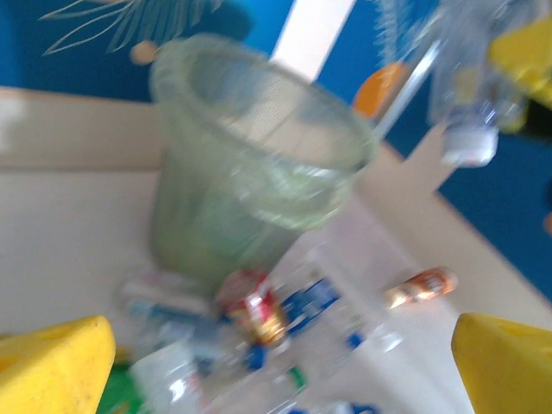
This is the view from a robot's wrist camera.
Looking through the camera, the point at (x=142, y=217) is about 0.57 metres away.
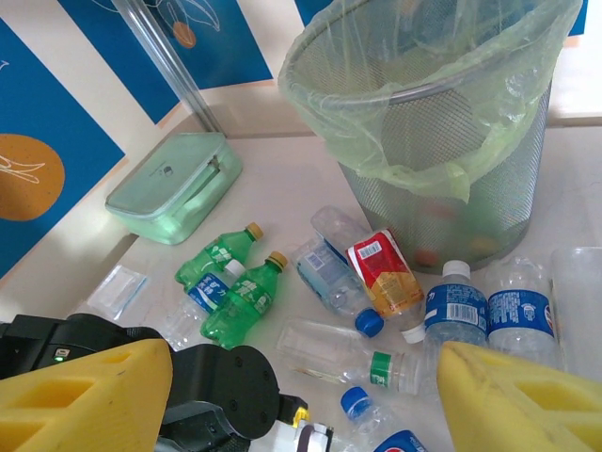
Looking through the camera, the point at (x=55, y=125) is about 0.73 metres away.
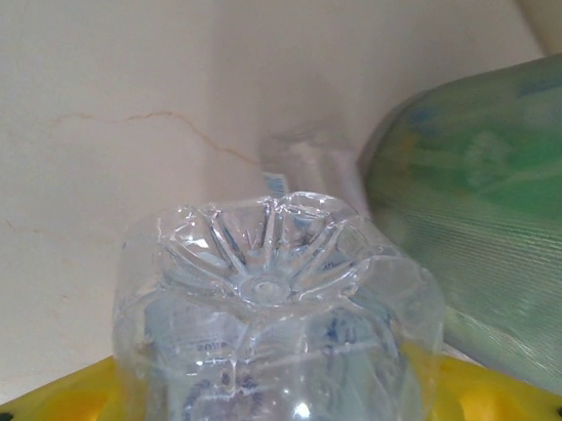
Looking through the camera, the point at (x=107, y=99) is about 0.24 metres away.
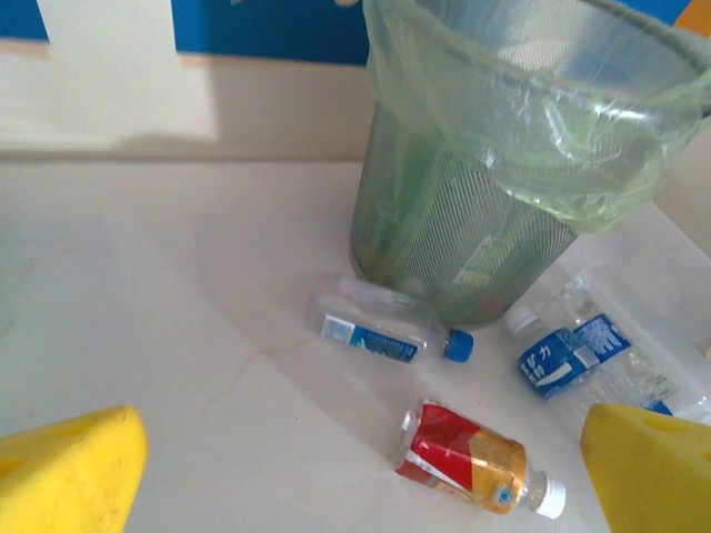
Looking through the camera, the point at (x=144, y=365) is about 0.38 metres away.
